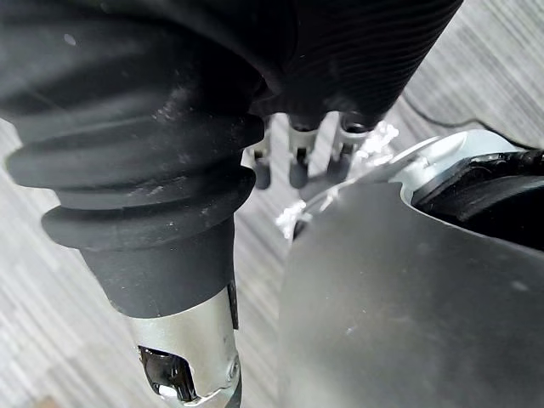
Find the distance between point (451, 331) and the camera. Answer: 10.2 cm
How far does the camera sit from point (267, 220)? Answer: 62.2 cm
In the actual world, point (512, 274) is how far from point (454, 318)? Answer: 2.7 cm
